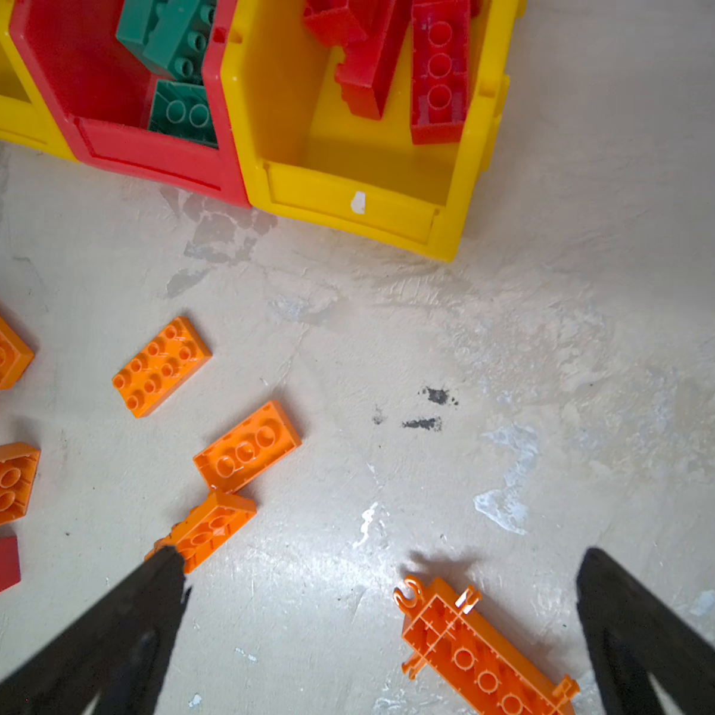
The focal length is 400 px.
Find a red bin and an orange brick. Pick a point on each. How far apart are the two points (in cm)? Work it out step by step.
Red bin: pixel (95, 85), depth ≈ 23.8 cm
Orange brick: pixel (258, 443), depth ≈ 24.8 cm
Offset across the image ≈ 22.1 cm
Depth offset = 24.8 - 23.8 = 1.0 cm
Total distance = √(offset across the image² + depth offset²) = √(22.1² + 1.0²) = 22.1 cm
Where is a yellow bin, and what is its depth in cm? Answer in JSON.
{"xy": [393, 177], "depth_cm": 24.2}
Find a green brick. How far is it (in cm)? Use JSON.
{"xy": [179, 115], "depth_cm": 25.0}
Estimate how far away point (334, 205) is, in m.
0.213
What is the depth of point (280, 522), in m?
0.259
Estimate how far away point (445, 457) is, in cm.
24.1
